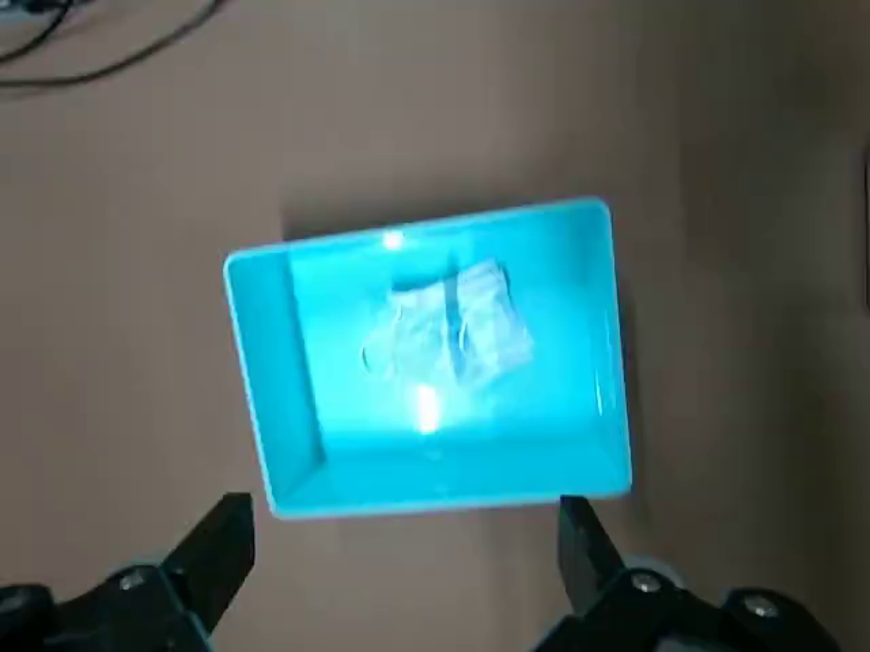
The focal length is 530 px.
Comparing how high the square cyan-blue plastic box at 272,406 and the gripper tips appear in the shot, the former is higher.
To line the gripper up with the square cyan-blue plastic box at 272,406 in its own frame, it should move 15.0 centimeters left and 5.9 centimeters down.
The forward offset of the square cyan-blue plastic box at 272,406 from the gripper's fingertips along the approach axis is 32.6 centimeters.
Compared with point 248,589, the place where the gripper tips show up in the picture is higher.
